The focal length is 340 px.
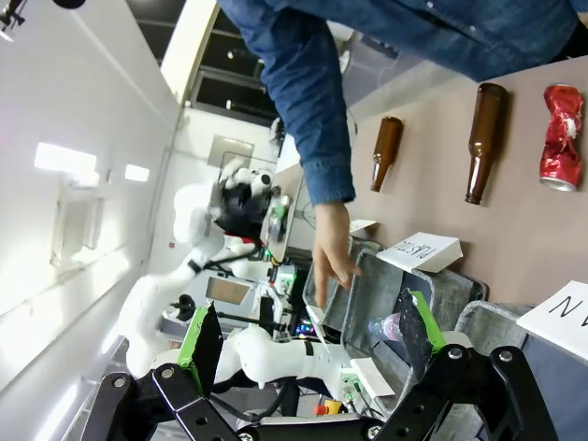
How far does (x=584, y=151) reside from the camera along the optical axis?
0.294 m

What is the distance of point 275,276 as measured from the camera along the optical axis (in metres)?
1.944

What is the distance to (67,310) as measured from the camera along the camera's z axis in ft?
7.694

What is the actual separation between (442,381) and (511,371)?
27 millimetres

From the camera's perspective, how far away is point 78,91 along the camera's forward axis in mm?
2078

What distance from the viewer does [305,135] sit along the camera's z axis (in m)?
0.527

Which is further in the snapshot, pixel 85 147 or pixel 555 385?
pixel 85 147

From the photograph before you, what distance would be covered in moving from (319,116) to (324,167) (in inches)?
3.26

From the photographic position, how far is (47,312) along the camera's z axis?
2.022m

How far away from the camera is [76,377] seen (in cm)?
247.2

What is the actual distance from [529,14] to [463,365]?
1.609ft

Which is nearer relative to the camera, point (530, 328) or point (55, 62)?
point (530, 328)

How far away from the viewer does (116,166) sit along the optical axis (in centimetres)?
304.8

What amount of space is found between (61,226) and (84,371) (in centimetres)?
152.2

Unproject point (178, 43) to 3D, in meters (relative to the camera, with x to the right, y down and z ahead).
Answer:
(-1.563, -2.383, 3.971)

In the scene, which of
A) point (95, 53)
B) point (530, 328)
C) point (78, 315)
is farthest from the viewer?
point (78, 315)

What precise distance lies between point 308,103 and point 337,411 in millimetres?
878

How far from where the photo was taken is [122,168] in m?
3.204

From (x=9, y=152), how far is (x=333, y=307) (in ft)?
6.504

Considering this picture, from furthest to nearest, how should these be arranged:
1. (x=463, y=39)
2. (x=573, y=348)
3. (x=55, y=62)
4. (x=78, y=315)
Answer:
(x=78, y=315) → (x=55, y=62) → (x=463, y=39) → (x=573, y=348)

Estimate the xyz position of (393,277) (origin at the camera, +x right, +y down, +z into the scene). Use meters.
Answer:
(0.197, 0.114, 0.652)

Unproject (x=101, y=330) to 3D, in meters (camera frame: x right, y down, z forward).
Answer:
(-2.042, 1.149, 3.071)
